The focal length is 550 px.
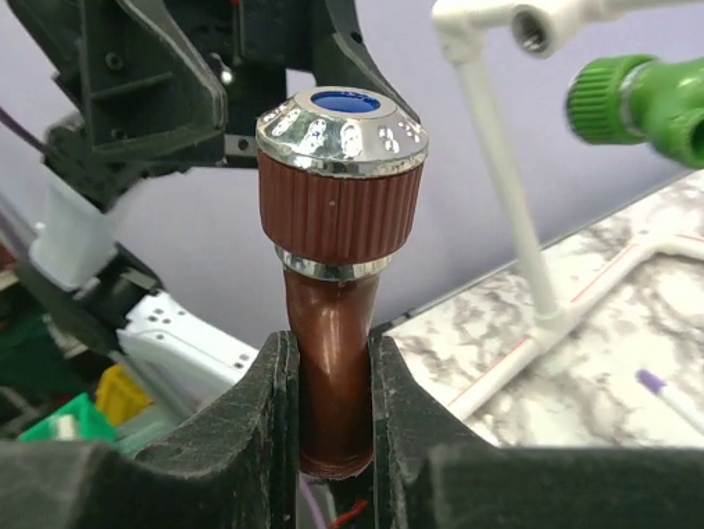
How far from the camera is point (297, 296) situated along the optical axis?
0.420 feet

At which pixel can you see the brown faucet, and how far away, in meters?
(336, 207), 0.110 meters

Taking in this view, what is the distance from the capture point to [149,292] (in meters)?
0.566

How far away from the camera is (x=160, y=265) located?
0.747 metres

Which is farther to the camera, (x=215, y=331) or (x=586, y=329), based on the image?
(x=586, y=329)

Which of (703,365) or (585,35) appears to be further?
(585,35)

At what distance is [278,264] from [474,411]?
0.344m

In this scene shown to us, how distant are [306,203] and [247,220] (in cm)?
64.4

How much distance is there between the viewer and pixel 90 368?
2.325m

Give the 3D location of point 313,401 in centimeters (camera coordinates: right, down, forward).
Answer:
(-0.9, 3.2, 12.5)

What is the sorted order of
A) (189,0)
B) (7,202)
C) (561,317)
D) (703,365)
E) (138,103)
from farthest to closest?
(7,202), (561,317), (703,365), (189,0), (138,103)

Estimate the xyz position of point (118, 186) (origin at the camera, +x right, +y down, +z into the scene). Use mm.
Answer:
(-165, -55, 388)

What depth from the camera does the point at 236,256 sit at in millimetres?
760

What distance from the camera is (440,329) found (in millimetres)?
741

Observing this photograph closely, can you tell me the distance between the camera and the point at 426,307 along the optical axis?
2.649ft

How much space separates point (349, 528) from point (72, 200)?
16.02 inches

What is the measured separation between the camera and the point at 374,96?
121 millimetres

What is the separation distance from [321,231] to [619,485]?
0.286ft
